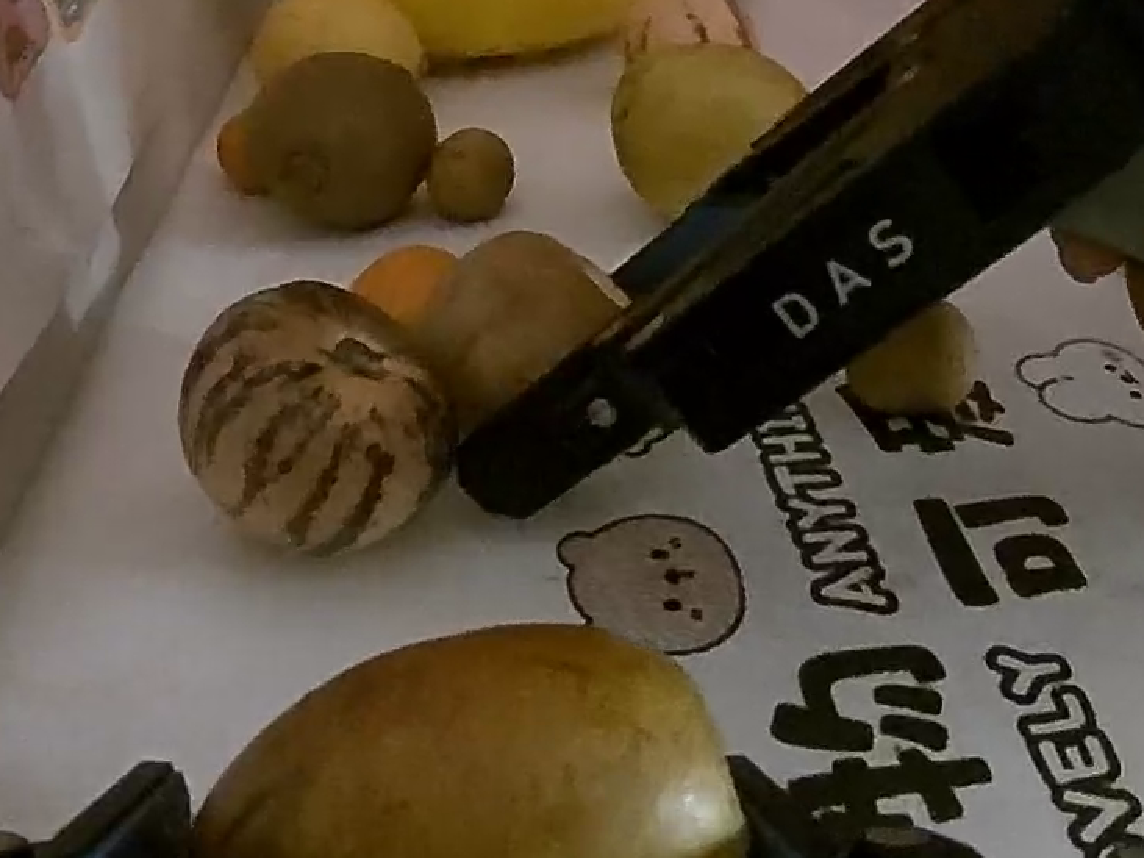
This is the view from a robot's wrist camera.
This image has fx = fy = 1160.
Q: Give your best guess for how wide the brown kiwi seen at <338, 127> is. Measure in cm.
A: Maybe 5.3 cm.
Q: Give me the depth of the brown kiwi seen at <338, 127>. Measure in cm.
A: I'd estimate 31.8 cm.
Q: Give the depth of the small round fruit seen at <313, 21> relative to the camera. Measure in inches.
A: The small round fruit seen at <313, 21> sits about 15.4 in away.
